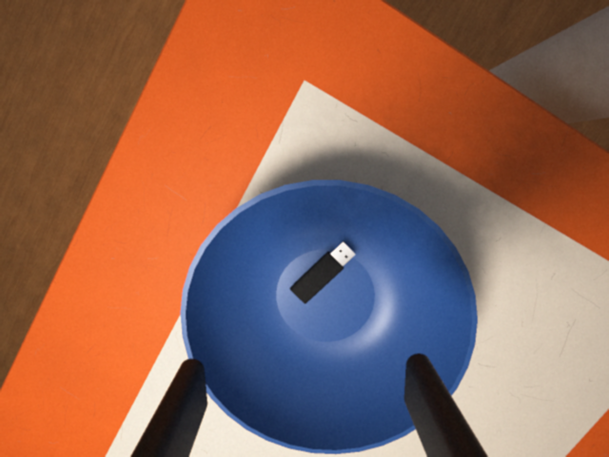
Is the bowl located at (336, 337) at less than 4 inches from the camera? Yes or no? No.
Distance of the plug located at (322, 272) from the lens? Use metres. 0.227 metres.
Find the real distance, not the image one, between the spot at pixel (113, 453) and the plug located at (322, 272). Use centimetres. 23.5 centimetres.
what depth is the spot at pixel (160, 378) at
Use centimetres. 26.4 centimetres.
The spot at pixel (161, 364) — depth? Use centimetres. 26.1 centimetres.
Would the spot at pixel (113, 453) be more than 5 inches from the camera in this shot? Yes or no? Yes.
